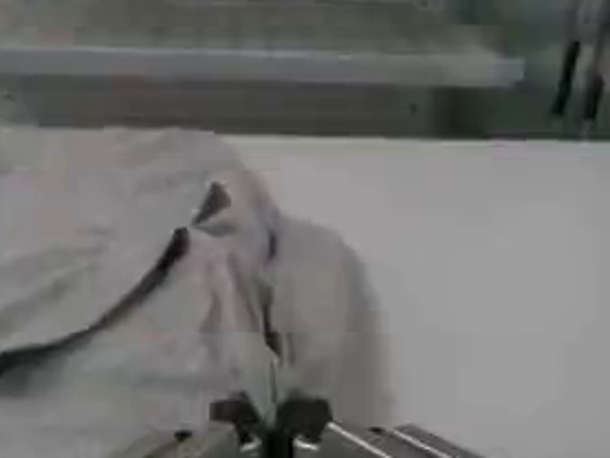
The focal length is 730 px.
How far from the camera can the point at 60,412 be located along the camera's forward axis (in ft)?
0.790

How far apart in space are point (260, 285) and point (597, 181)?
0.968ft

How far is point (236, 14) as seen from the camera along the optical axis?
1.251 meters

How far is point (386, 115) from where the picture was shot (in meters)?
1.461

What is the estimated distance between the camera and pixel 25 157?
1.550 ft

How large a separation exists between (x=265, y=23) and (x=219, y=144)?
30.26 inches

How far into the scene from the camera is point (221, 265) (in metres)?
0.310

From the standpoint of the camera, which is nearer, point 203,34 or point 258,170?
point 258,170

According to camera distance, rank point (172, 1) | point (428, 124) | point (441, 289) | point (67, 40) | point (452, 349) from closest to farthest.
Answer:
point (452, 349) → point (441, 289) → point (67, 40) → point (172, 1) → point (428, 124)

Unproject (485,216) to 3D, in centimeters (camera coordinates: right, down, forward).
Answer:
(10.6, -0.7, 44.2)

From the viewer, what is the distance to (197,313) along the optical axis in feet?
0.943

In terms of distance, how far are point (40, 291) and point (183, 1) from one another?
1.132m

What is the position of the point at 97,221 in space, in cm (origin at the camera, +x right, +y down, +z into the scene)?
(-11.2, -0.4, 38.6)

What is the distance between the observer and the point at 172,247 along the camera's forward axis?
1.103 ft

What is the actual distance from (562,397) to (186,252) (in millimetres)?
170

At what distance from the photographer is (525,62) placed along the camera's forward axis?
1103 mm

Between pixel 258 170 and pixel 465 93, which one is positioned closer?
pixel 258 170

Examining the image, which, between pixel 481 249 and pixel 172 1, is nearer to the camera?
pixel 481 249

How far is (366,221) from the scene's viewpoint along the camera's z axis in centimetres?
42.5

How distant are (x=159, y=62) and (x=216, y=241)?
75.4 centimetres

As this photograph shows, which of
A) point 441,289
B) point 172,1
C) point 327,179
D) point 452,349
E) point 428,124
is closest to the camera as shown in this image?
point 452,349

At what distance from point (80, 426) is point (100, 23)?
40.70 inches

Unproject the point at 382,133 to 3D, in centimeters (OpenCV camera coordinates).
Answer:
(15.0, -18.9, 147.9)
